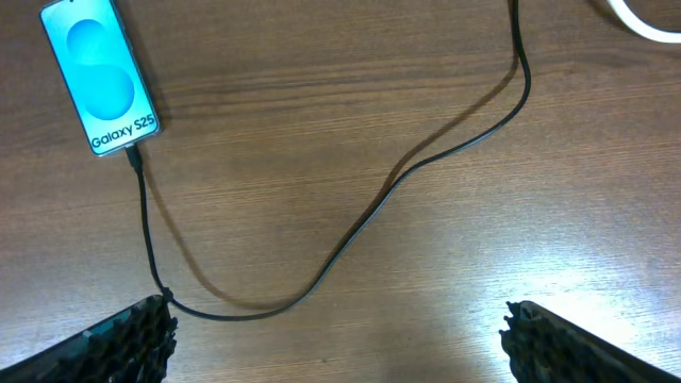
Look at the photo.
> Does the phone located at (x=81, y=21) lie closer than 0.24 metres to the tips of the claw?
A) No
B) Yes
A) No
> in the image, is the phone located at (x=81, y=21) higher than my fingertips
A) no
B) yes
B) yes
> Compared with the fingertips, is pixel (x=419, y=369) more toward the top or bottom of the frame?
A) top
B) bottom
B) bottom
